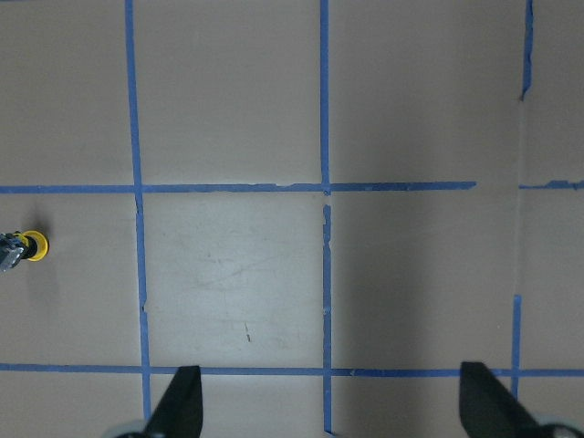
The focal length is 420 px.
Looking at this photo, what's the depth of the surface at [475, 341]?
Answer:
roughly 53.6 cm
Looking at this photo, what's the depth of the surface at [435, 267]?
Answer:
roughly 53.1 cm
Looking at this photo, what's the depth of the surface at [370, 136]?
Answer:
roughly 52.3 cm
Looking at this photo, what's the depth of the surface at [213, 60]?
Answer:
roughly 52.8 cm
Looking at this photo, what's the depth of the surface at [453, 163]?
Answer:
roughly 52.0 cm
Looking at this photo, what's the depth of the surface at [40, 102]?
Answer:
roughly 54.2 cm
